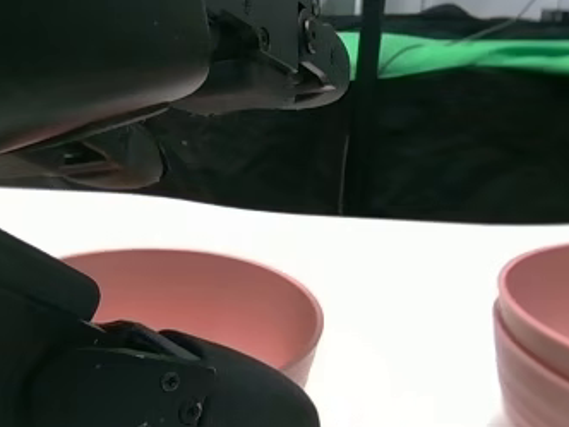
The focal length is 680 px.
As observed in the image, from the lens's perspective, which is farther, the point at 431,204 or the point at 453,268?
the point at 431,204

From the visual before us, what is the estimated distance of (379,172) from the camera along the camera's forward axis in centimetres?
83.8

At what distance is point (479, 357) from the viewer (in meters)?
0.313

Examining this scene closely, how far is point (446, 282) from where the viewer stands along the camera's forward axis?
1.328ft

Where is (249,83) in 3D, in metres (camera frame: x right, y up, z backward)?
(-0.006, 0.022, -0.117)

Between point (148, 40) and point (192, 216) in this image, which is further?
point (192, 216)

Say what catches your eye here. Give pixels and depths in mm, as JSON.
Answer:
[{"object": "bowl", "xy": [223, 297], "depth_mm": 260}]

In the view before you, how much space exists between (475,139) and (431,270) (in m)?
0.447

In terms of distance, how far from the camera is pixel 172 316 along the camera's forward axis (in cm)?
26.3

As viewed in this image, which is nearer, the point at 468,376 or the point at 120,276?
the point at 120,276

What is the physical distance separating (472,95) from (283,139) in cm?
22.4

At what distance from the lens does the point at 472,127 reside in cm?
82.8

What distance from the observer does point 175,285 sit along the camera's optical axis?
26.1 cm

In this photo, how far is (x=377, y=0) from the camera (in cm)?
76.9

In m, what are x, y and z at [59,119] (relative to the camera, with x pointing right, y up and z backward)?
(-0.026, 0.011, -0.076)

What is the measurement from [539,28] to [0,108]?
1211 mm

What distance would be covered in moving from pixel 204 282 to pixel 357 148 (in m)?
0.570

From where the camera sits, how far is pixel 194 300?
0.263 metres
